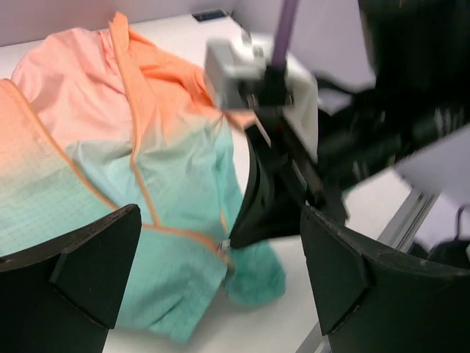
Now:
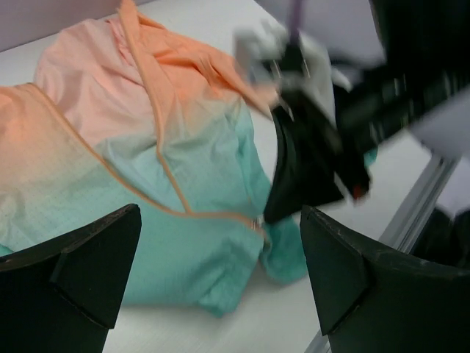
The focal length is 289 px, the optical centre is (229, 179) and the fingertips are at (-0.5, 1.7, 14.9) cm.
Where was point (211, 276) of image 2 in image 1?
[165, 301]
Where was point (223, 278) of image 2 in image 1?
[179, 304]
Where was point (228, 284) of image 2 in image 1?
[183, 313]
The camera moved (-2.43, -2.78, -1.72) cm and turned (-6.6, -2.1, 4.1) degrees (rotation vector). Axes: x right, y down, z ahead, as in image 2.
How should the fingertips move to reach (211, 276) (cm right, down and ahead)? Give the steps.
Match in image 1: (165, 301)
Lens distortion: small
Without the rotation = (165, 301) rotated by (6.6, 2.1, -4.1) degrees = (186, 266)
Parallax in x = 186 - 211 = -25 px
Pixels from centre = 186 - 229 = -43 px
Depth = (focal length · move right - pixels from centre · move ahead) / parallax = (289 · (-2.43) - (-43) · (-1.72)) / (-25) = (-702.27 - 73.96) / (-25) = -776.23 / (-25) = 31.0 cm
Right of the camera = (x - centre x) · depth / focal length = (211 - 229) · 31.0 / 289 = -1.9 cm
Down from the camera = (y - centre y) · depth / focal length = (276 - 179) · 31.0 / 289 = 10.4 cm
From the fingertips = (right, down, depth) - fingertips = (-1.9, 10.4, 31.0) - (-0.5, 1.7, 14.9) = (-1.4, 8.7, 16.1) cm
If I closed now, would that point be between the fingertips? no
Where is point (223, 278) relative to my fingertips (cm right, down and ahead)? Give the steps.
Match in image 1: (179, 304)
Lens distortion: small
Without the rotation = (179, 304) rotated by (6.6, 2.1, -4.1) degrees = (199, 268)
Parallax in x = 199 - 223 = -24 px
Pixels from centre = 199 - 229 = -30 px
Depth = (focal length · move right - pixels from centre · move ahead) / parallax = (289 · (-2.43) - (-30) · (-1.72)) / (-24) = (-702.27 - 51.6) / (-24) = -753.87 / (-24) = 31.4 cm
Right of the camera = (x - centre x) · depth / focal length = (223 - 229) · 31.4 / 289 = -0.7 cm
Down from the camera = (y - centre y) · depth / focal length = (278 - 179) · 31.4 / 289 = 10.8 cm
From the fingertips = (right, down, depth) - fingertips = (-0.7, 10.8, 31.4) - (-0.5, 1.7, 14.9) = (-0.2, 9.1, 16.5) cm
If I closed now, would that point be between the fingertips? no
